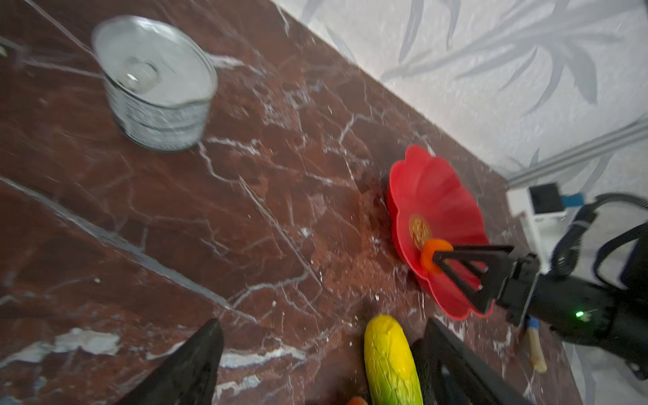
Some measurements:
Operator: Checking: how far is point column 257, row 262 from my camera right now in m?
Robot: 0.224
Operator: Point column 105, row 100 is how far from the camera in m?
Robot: 0.199
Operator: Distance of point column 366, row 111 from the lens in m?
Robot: 0.426
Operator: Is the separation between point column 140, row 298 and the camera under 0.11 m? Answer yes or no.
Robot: no
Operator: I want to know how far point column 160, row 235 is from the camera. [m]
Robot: 0.188
